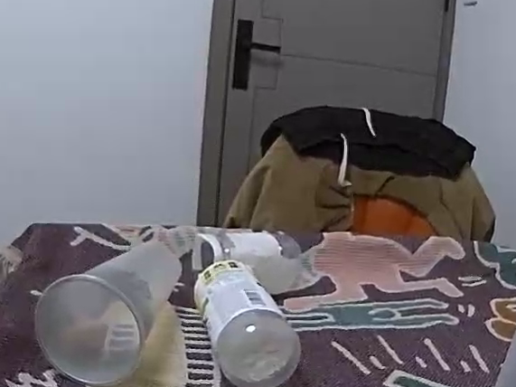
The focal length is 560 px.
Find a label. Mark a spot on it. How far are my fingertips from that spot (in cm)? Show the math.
Where the fingertips would meet: at (257, 378), depth ~ 13.1 cm
Label: at (225, 292), depth ~ 45.0 cm
Ahead = object depth - fingertip depth = 45.0 - 13.1 = 31.9 cm
Right of the fingertips ~ -2.6 cm
Down from the fingertips ~ 1.3 cm
Total distance = sqrt(ahead**2 + right**2 + down**2) = sqrt(31.9**2 + (-2.6)**2 + 1.3**2) = 32.0 cm
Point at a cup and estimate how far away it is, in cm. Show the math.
Pixel: (89, 321)
Edges: (55, 281), (152, 327)
Apparent span = sqrt((152 - 55)**2 + (327 - 281)**2) = 107 px
Physical span ~ 7.8 cm
Distance = focal length * physical span / apparent span = 560 * 7.8 / 107 = 40.8 cm
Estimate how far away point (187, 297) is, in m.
0.57
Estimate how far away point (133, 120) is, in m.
1.82
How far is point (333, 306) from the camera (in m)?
0.58
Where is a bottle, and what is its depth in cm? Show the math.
Pixel: (255, 345)
Edges: (212, 346), (276, 303)
Apparent span = sqrt((276 - 212)**2 + (346 - 303)**2) = 77 px
Physical span ~ 5.8 cm
Distance = focal length * physical span / apparent span = 560 * 5.8 / 77 = 42.2 cm
